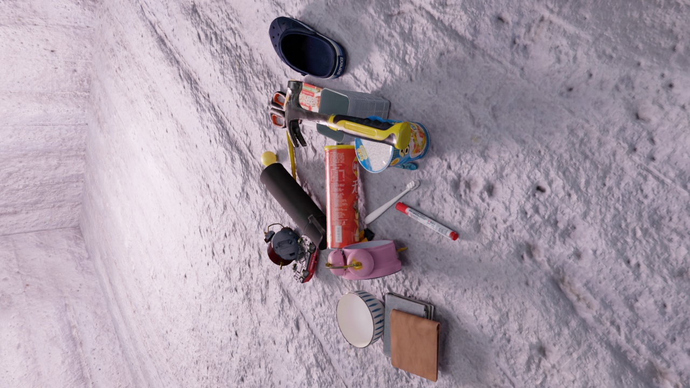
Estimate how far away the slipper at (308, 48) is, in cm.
109.5
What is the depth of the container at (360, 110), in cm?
95.8
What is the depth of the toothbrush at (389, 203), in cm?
97.8
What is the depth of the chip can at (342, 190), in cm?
103.1
